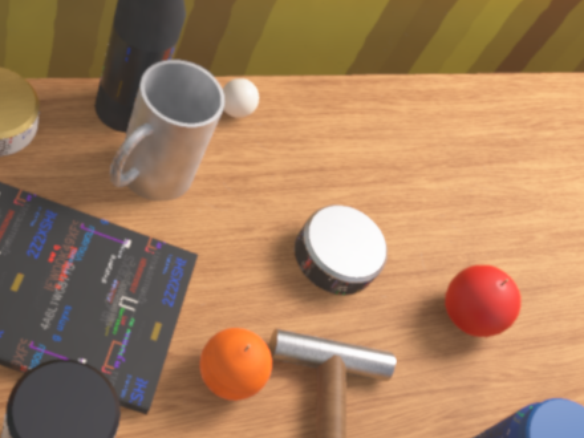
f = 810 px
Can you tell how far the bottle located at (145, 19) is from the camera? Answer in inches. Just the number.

26.6

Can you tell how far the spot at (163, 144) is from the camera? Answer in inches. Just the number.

27.2

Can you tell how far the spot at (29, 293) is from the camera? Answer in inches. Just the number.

25.6

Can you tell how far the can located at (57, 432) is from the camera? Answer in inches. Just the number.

19.9

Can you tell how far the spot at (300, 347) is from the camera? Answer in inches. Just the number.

27.5

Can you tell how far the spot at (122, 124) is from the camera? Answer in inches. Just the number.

30.7

